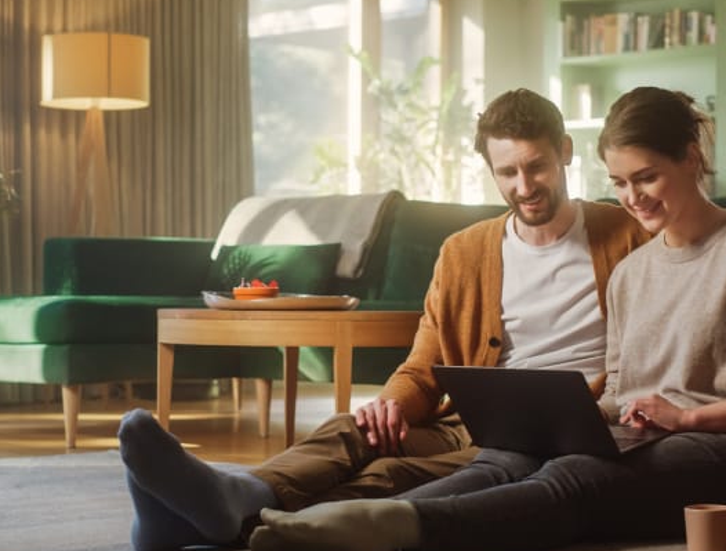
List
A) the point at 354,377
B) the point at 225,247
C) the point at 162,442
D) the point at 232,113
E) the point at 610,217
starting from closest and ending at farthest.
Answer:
the point at 162,442, the point at 610,217, the point at 354,377, the point at 225,247, the point at 232,113

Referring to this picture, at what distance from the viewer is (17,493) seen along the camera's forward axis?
10.6 ft

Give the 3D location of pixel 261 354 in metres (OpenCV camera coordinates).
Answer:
(-0.32, 0.25, 4.90)

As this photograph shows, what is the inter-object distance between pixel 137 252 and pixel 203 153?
1692 mm

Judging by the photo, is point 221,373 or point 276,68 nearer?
point 221,373

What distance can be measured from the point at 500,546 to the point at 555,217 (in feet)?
2.21

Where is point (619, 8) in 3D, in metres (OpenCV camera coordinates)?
(1.36, -1.41, 8.21)

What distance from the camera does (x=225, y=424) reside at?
17.2ft

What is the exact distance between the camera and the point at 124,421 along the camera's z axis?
209 cm

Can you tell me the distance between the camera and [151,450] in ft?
6.85

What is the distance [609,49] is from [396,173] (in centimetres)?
127

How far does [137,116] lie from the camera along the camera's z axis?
6843 millimetres

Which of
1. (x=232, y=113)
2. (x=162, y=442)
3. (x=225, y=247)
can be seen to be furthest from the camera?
(x=232, y=113)

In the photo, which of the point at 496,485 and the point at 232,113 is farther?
the point at 232,113

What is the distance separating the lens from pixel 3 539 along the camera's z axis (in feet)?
8.45

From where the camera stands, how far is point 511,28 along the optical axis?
8.55 m

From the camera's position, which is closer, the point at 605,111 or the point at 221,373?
the point at 221,373

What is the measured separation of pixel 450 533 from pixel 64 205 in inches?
184

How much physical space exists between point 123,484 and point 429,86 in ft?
17.7

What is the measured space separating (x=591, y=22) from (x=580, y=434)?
605cm

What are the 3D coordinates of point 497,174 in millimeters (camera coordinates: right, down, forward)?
(229, -171, 2626)

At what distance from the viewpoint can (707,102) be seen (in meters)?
7.67

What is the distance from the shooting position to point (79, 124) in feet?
21.8
